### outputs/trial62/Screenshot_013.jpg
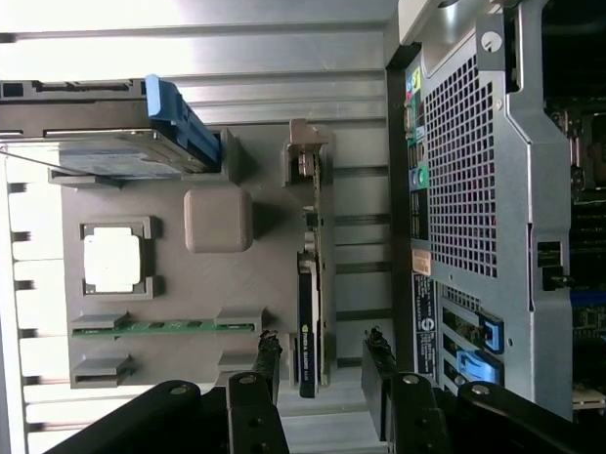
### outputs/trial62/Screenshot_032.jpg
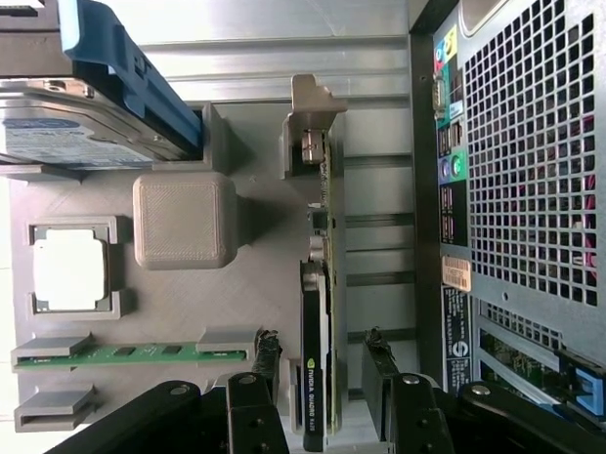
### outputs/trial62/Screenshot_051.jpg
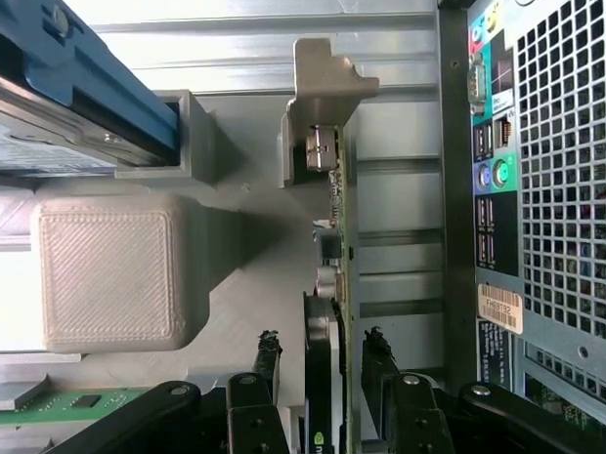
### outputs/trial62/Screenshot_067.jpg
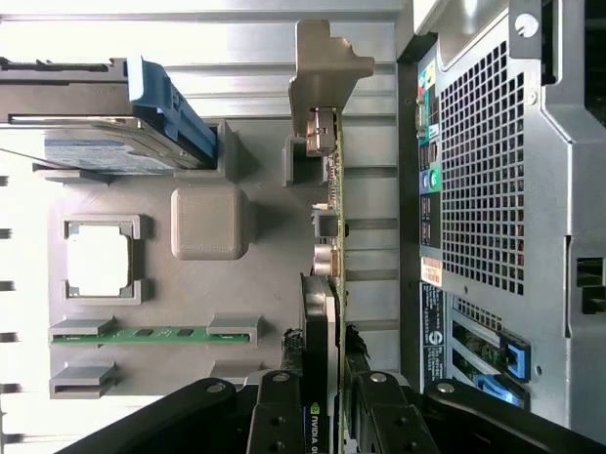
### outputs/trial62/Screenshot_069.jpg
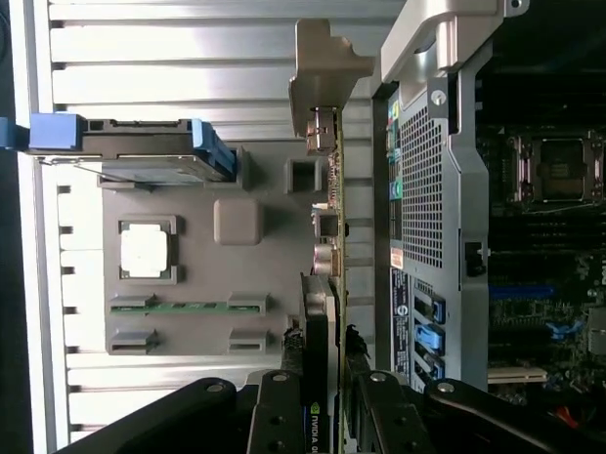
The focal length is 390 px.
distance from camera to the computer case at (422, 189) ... 28.4cm
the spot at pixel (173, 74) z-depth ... 37.9cm
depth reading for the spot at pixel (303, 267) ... 38.0cm
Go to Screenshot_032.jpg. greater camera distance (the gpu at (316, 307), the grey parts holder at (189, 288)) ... the grey parts holder
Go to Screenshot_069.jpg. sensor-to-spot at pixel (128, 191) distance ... 37.1cm
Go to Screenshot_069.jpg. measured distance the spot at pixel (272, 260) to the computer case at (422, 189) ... 16.3cm
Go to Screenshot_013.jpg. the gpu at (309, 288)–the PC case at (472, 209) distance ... 10.3cm
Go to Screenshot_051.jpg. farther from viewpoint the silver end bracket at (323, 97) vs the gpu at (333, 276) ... the gpu
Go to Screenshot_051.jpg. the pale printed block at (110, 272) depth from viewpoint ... 6.7cm
